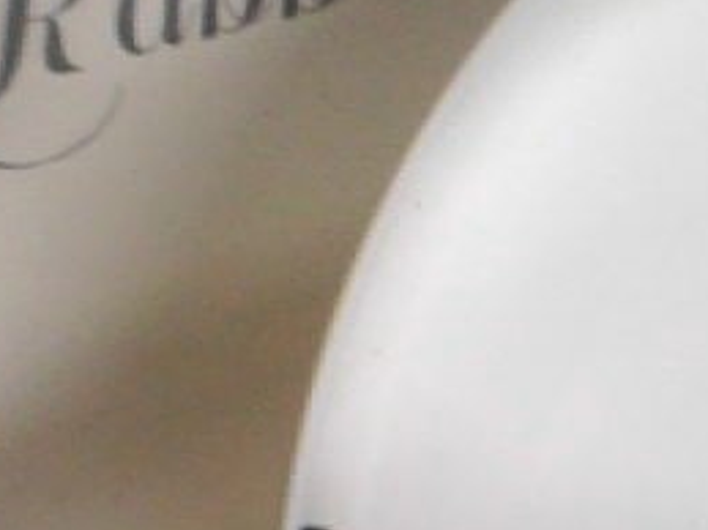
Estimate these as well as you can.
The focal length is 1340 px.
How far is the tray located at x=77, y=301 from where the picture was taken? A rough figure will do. About 18 cm
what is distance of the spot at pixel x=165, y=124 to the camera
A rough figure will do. About 19 cm
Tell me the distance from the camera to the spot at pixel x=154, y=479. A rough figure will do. About 18 cm
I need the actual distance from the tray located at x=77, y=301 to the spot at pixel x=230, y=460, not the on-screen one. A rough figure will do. About 3 cm
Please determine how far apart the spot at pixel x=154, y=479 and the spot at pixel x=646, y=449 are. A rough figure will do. About 6 cm
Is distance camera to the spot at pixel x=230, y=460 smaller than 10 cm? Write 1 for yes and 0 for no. 0
